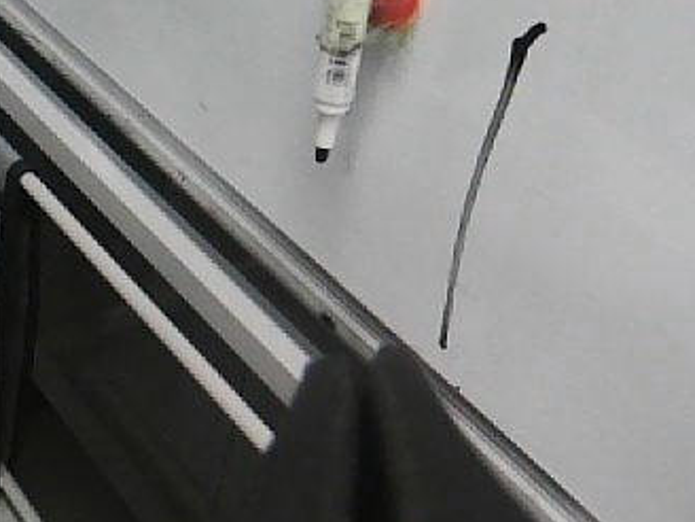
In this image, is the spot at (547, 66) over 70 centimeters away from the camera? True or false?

False

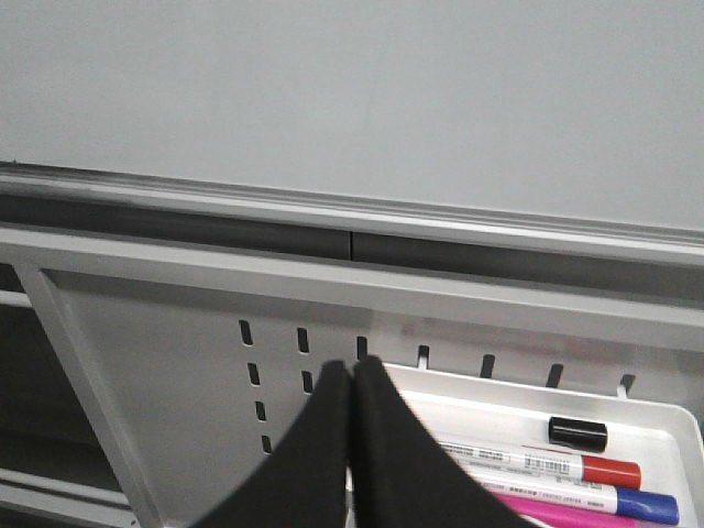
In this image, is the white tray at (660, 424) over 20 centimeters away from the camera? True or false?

True

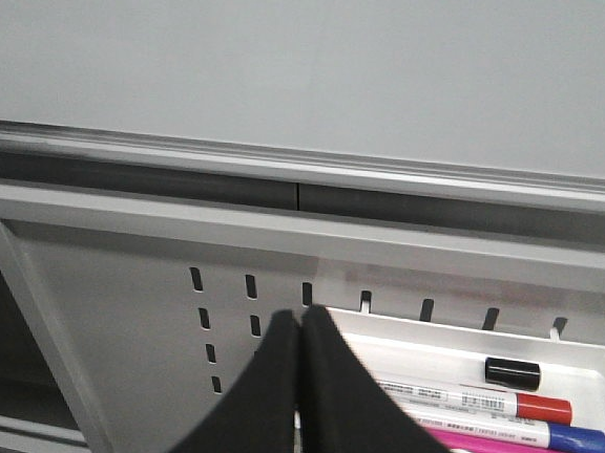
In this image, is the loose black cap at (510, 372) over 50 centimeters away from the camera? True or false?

False

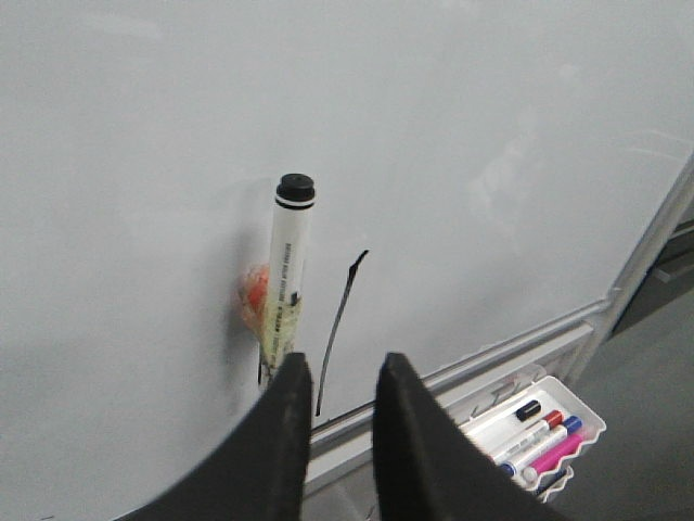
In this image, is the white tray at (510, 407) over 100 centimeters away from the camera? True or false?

False

